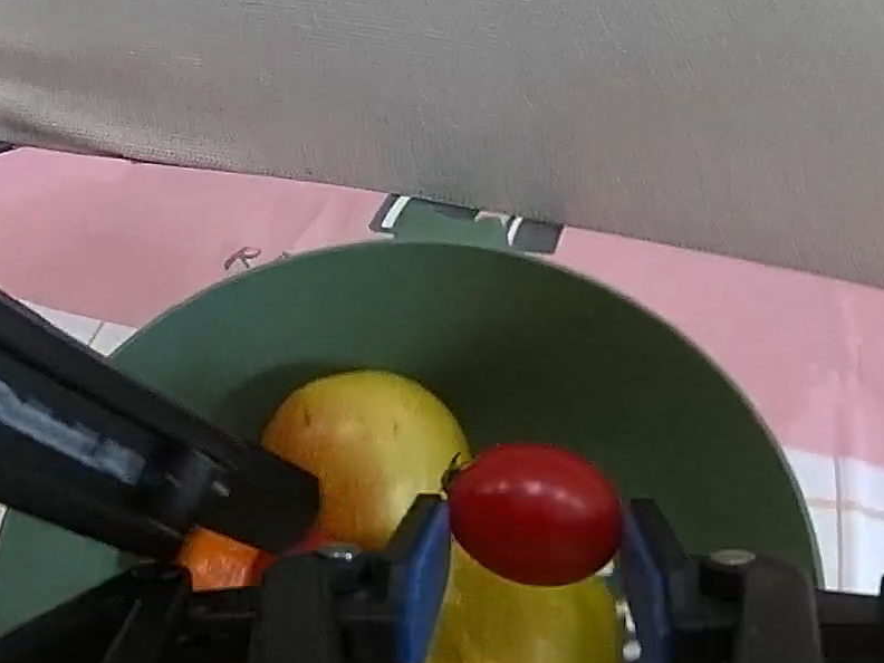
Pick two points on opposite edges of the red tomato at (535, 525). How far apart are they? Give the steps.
Actual size ≈ 2.4 cm
Edge pixels: (535, 444), (535, 584)
Size in the image = 584 - 444 = 140 px
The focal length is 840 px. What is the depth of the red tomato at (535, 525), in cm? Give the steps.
Distance from the camera = focal length * actual size / size in the image = 840 * 2.4 / 140 = 14.4 cm
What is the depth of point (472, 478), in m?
0.143
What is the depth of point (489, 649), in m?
0.179
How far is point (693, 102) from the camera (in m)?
0.350
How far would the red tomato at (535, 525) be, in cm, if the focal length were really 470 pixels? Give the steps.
Distance from the camera = focal length * actual size / size in the image = 470 * 2.4 / 140 = 8.1 cm
